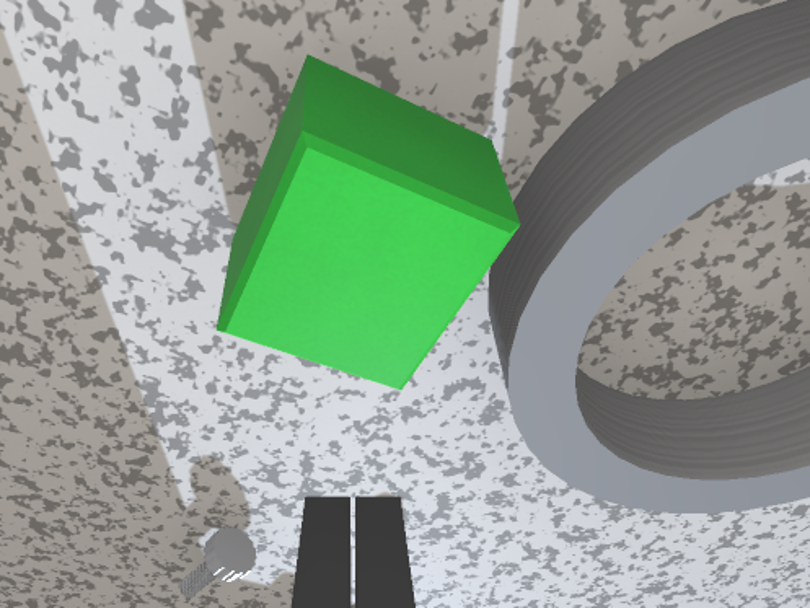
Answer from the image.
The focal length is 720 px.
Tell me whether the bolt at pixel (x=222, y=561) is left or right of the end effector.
Left
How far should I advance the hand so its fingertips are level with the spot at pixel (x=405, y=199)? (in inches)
Roughly 1.0 inches
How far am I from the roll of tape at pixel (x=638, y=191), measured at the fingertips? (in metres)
Roughly 0.065 metres
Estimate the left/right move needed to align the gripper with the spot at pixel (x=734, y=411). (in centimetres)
Right 8.8 centimetres
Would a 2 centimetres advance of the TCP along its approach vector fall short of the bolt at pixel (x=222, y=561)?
Yep
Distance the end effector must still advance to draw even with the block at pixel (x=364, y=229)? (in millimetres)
Roughly 25 millimetres
